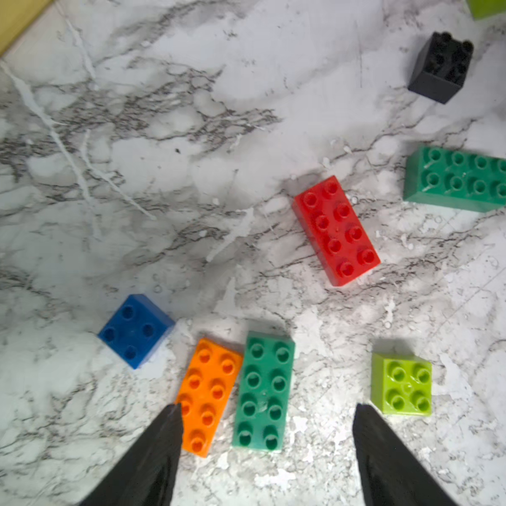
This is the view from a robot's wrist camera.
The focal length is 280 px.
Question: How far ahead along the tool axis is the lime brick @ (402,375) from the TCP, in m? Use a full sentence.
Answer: To be level with the lime brick @ (402,375), the gripper must still advance 0.064 m.

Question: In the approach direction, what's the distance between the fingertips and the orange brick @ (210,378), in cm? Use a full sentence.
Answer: The fingertips would draw level with the orange brick @ (210,378) after a forward move of 6.6 cm.

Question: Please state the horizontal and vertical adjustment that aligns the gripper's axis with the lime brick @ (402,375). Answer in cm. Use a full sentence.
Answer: The in-plane displacement from the gripper axis to the lime brick @ (402,375) amounts to 8.6 cm to the right and 5.2 cm down.

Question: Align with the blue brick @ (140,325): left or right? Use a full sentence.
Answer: The side of the gripper that the blue brick @ (140,325) is on is the left.

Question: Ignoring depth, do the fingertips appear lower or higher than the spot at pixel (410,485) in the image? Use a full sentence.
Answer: The fingertips are higher in the image.

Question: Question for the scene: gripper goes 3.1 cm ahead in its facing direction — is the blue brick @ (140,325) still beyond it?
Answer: yep

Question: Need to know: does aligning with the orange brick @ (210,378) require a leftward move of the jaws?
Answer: yep

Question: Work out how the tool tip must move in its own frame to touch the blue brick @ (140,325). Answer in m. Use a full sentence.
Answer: Measured from the fingertips in gripper coordinates, the blue brick @ (140,325) lies 0.074 m to the left, 0.023 m down and 0.072 m forward.

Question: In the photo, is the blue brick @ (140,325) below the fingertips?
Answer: Nope.

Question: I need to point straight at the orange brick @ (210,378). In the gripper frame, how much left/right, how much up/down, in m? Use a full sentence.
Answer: To line the gripper up with the orange brick @ (210,378) in its own frame, it should move 0.033 m to the left and 0.057 m down.

